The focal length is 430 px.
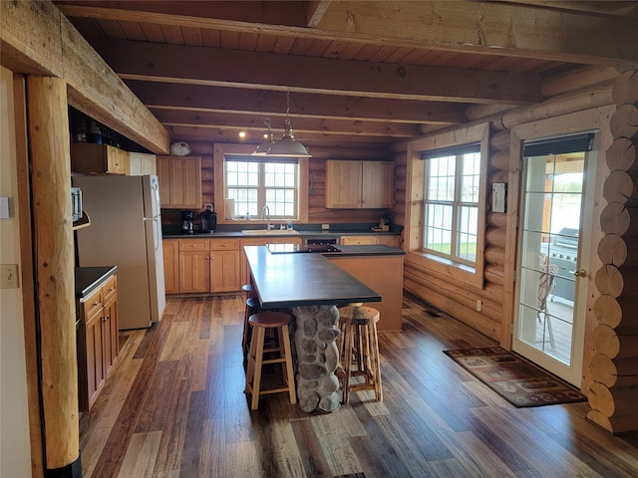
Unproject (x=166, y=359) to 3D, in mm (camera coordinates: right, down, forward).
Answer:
(-1345, 1071, 3795)

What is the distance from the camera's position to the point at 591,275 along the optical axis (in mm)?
3113

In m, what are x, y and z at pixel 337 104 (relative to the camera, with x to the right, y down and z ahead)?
(0.18, -1.33, 4.24)

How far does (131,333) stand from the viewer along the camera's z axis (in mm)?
4477

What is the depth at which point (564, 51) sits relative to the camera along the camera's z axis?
7.67ft

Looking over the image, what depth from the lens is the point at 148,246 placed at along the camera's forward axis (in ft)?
14.7

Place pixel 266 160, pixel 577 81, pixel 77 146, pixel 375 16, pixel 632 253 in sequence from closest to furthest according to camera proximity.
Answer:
1. pixel 375 16
2. pixel 632 253
3. pixel 577 81
4. pixel 77 146
5. pixel 266 160

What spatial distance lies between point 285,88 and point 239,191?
377 centimetres

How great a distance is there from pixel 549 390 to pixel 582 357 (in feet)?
1.15

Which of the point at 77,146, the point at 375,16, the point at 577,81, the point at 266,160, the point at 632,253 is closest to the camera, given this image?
the point at 375,16

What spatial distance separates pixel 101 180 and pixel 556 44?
3.96m

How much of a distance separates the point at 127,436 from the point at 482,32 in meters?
3.07

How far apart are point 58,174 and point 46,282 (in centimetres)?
52

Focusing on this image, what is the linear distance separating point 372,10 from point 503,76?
75.9 inches

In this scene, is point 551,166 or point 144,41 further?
point 551,166

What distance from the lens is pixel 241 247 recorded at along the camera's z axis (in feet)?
19.9

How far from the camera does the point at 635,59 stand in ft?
8.02

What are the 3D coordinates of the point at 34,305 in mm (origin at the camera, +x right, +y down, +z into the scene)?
(-1375, 320, 2072)

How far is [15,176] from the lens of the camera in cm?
198

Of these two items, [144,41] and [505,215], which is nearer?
[144,41]

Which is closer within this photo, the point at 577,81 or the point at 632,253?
the point at 632,253

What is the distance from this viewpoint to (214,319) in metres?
5.02

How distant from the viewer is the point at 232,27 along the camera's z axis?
201 cm
